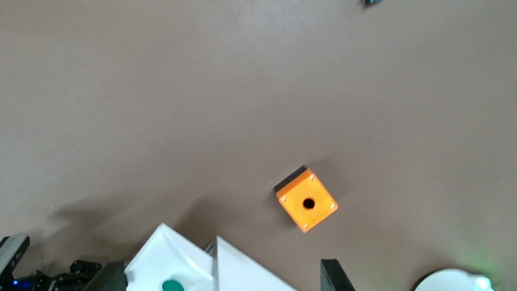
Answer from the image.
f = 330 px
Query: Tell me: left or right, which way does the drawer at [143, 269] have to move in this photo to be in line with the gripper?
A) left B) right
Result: B
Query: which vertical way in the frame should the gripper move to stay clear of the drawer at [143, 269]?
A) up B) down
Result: A
